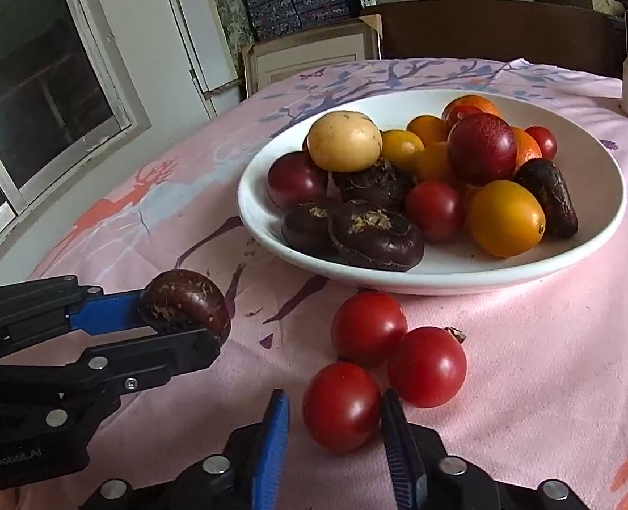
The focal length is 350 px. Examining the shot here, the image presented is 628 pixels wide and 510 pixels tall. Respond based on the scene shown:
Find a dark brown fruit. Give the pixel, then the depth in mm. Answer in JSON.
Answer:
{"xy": [184, 303], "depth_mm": 127}

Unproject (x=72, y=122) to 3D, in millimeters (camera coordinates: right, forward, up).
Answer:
(-966, 1092, 578)

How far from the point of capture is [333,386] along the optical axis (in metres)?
0.110

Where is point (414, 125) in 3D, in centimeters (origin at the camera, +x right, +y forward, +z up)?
(6.9, 23.0, 9.4)

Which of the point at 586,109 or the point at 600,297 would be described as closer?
the point at 600,297

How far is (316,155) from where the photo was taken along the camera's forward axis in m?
0.197

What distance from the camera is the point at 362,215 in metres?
0.158

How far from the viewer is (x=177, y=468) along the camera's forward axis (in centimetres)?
12.2

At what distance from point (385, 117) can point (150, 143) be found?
1248mm

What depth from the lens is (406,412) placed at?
11.8cm

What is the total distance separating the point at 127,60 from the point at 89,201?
575mm

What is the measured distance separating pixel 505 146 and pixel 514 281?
0.073 m

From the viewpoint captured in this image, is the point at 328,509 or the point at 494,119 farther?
the point at 494,119

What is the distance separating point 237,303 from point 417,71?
1.734 ft

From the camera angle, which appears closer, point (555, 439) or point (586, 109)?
point (555, 439)

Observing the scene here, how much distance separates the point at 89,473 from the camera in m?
0.124

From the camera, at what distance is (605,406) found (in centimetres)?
9.1

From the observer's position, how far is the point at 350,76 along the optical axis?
22.47 inches

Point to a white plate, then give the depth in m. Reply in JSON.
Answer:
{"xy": [595, 243], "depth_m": 0.114}
